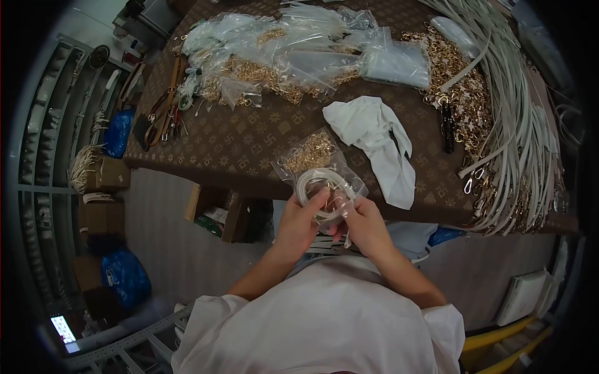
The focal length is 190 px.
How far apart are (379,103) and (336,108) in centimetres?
8.2

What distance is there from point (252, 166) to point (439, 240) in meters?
1.084

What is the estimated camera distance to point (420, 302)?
0.212 metres

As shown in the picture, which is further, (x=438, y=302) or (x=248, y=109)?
(x=248, y=109)

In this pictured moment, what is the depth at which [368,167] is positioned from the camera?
1.016 feet

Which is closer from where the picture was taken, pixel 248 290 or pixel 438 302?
pixel 438 302

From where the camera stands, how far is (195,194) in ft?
3.421

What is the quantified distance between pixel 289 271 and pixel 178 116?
477 mm

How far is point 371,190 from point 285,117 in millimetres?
208

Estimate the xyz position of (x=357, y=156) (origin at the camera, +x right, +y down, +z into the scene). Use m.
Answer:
(0.100, -0.054, 0.315)

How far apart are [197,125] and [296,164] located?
278 mm

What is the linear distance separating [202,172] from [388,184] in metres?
0.387

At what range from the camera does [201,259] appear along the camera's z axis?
1238 millimetres

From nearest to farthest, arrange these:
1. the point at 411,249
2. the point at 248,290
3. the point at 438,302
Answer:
1. the point at 438,302
2. the point at 248,290
3. the point at 411,249

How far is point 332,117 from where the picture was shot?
0.980 feet

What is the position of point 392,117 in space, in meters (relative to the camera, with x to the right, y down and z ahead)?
(0.163, -0.122, 0.289)

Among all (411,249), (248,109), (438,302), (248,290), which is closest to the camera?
(438,302)

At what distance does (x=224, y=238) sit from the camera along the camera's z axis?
3.169 ft

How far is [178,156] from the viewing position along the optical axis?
413 millimetres

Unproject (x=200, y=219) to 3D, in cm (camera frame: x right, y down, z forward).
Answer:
(-59.1, 19.1, 103.6)

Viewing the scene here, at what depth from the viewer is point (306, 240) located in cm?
28.5

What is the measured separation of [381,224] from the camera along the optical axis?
0.240 meters

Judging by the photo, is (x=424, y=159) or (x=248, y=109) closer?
(x=424, y=159)
